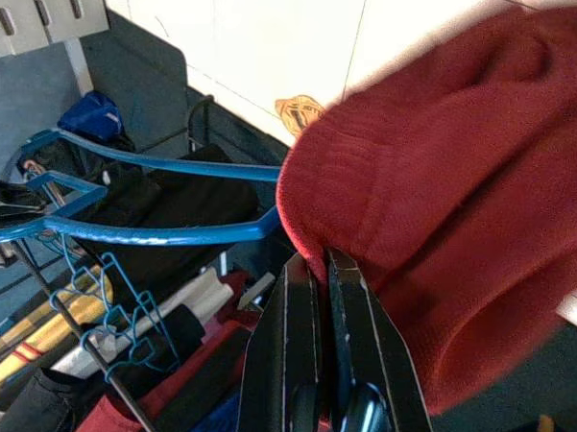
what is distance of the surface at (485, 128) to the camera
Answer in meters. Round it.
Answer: Somewhere near 0.12 meters.
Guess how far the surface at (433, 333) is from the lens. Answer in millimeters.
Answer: 99 millimeters, roughly.
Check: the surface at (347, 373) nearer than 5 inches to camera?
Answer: Yes
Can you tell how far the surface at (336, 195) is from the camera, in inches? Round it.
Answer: I'd estimate 4 inches.
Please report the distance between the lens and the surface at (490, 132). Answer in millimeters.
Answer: It's roughly 115 millimeters from the lens.
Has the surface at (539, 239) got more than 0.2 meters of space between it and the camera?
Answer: No
